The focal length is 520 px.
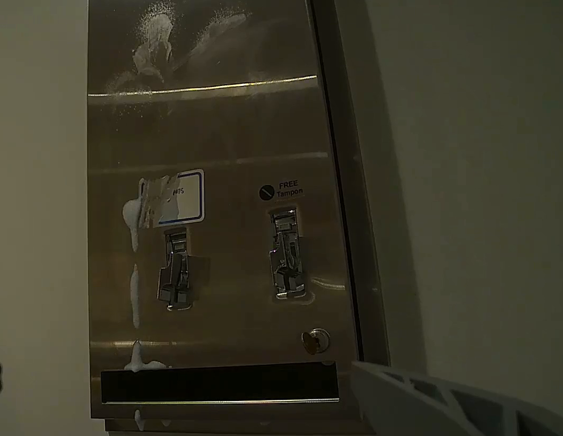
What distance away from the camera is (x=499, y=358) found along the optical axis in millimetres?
490

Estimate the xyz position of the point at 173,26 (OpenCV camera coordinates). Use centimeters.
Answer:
(-12.8, -24.0, 62.6)

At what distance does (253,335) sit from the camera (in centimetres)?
51.2

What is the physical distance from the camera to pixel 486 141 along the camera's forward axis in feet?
1.756

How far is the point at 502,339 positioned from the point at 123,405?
391mm

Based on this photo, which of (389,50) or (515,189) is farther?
(389,50)

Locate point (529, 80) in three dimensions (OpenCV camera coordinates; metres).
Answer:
(0.250, -0.136, 0.534)

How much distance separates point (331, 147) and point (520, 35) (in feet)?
0.753

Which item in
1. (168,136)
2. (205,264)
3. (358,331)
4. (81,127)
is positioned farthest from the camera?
(81,127)

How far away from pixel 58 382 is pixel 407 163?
0.510 metres

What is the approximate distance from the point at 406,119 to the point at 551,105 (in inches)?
5.46

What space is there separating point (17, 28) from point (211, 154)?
0.511 meters

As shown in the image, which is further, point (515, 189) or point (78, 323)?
point (78, 323)

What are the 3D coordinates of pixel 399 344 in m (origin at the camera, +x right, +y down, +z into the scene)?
(0.118, 0.123, 0.522)

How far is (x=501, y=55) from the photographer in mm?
548

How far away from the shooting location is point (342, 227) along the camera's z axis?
1.659 ft

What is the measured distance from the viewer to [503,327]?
0.496 meters

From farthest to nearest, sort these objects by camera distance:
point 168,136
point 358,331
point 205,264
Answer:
1. point 168,136
2. point 205,264
3. point 358,331

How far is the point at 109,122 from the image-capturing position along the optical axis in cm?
63.1

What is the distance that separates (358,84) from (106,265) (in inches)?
13.99

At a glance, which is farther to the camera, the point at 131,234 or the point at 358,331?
the point at 131,234

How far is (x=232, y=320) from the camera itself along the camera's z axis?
52.3 cm

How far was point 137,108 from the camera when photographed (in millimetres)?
619
